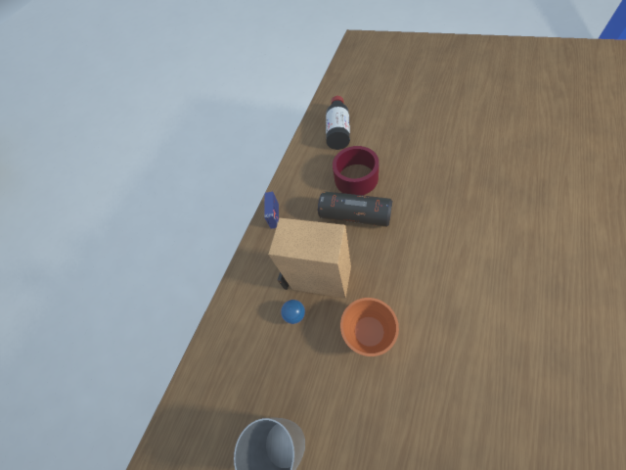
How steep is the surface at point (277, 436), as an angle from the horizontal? 0°
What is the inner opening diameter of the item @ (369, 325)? 7.9 cm
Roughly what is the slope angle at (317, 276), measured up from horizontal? 90°
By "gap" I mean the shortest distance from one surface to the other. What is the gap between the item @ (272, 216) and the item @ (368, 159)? 12.7 cm
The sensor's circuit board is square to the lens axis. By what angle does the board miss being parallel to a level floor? 30°
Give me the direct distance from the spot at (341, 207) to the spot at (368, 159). 14.2 cm
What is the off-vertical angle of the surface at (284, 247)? 90°
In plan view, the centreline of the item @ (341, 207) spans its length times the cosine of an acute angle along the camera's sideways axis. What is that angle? 14°
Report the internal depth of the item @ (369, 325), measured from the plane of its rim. 4.2 cm
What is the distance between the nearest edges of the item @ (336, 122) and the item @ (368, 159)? 4.0 cm
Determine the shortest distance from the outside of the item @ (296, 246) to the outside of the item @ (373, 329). 2.4 cm
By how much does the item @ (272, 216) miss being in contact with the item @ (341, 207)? 8.4 cm
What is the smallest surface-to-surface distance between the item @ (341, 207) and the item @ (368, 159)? 1.9 cm
